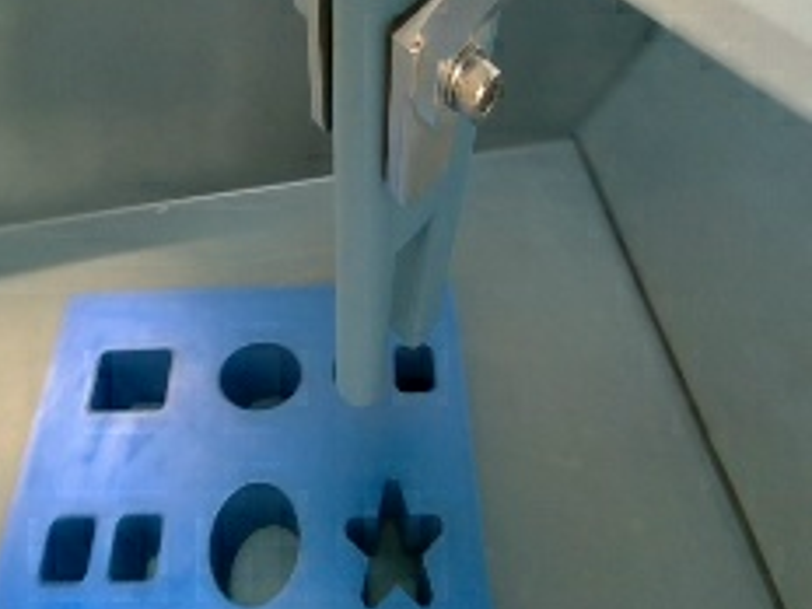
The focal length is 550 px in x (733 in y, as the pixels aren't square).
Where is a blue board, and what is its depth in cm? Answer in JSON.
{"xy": [180, 428], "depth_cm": 28.2}
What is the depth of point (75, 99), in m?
0.379
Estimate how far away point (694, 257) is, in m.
0.351
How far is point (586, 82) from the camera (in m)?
0.427
